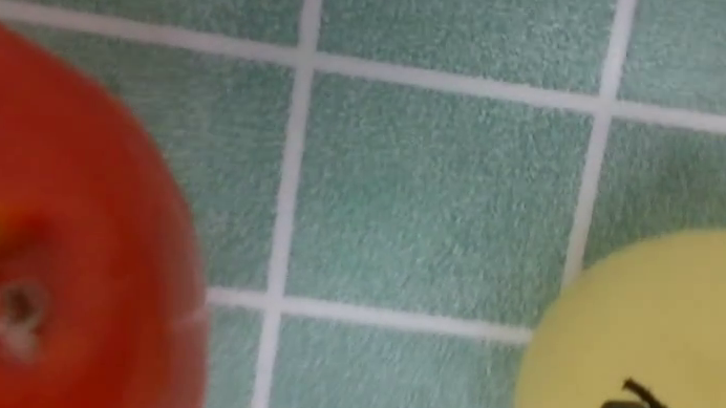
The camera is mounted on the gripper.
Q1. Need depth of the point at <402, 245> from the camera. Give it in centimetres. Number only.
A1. 15.2

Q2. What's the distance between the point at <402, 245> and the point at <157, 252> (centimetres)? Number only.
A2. 5.7

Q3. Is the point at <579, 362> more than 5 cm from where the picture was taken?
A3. yes

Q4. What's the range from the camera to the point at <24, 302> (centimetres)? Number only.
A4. 8.8

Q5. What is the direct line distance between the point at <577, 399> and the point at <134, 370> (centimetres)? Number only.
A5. 6.2

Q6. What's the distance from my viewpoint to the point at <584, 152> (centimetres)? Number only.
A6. 15.1

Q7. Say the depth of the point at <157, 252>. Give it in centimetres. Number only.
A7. 10.2

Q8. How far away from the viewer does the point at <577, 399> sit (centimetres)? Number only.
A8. 12.9

